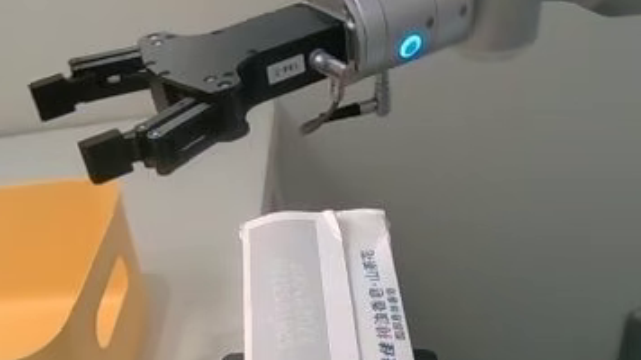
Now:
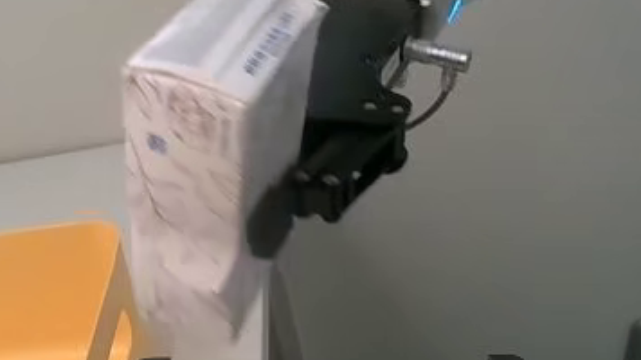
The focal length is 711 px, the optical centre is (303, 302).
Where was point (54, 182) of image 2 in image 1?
[73, 152]
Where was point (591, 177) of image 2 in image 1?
[587, 167]
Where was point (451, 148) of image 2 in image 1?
[450, 134]
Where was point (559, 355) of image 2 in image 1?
[555, 343]
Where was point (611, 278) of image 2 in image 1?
[606, 268]
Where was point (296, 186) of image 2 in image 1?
moved
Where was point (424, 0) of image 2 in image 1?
moved
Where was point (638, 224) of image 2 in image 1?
[633, 215]
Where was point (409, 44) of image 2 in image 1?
moved
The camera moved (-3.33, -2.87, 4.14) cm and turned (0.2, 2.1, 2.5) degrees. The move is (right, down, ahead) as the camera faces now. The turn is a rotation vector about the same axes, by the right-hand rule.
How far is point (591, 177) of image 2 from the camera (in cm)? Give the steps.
In image 1: (587, 167)
Lens distortion: small
Corrected for the turn = (587, 167) rotated by (-0.2, -2.1, -2.5) degrees = (551, 160)
Parallax in x = 551 - 591 = -40 px
Pixels from centre = 551 - 303 = 248 px
Depth = (focal length × move right - pixels from centre × move ahead) / parallax = (711 × (-3.33) - 248 × 4.14) / (-40) = (-2367.63 - 1026.72) / (-40) = -3394.35 / (-40) = 84.9 cm
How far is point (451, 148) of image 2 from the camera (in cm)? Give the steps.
In image 1: (450, 134)
Lens distortion: small
Corrected for the turn = (450, 134) rotated by (-0.2, -2.1, -2.5) degrees = (416, 132)
Parallax in x = 416 - 451 = -35 px
Pixels from centre = 416 - 303 = 113 px
Depth = (focal length × move right - pixels from centre × move ahead) / parallax = (711 × (-3.33) - 113 × 4.14) / (-35) = (-2367.63 - 467.82) / (-35) = -2835.45 / (-35) = 81.0 cm
